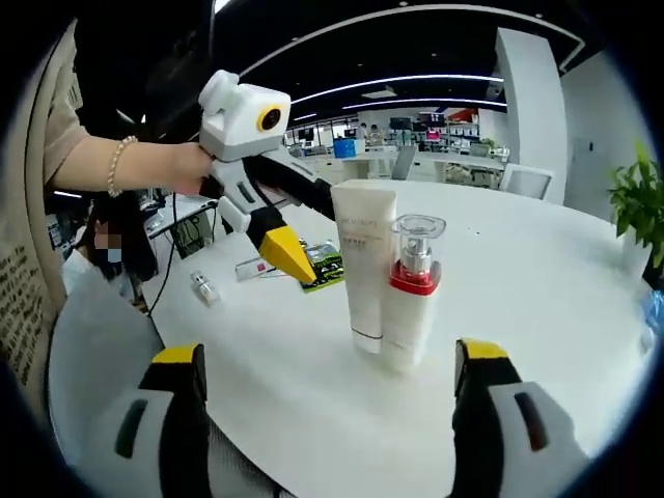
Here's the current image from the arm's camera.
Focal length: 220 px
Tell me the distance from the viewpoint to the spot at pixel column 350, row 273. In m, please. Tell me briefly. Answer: It's 0.202 metres away.
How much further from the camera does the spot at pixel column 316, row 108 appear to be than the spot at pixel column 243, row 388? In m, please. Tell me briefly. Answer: It's 4.636 metres farther away.
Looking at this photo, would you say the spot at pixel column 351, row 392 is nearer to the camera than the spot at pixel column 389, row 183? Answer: yes
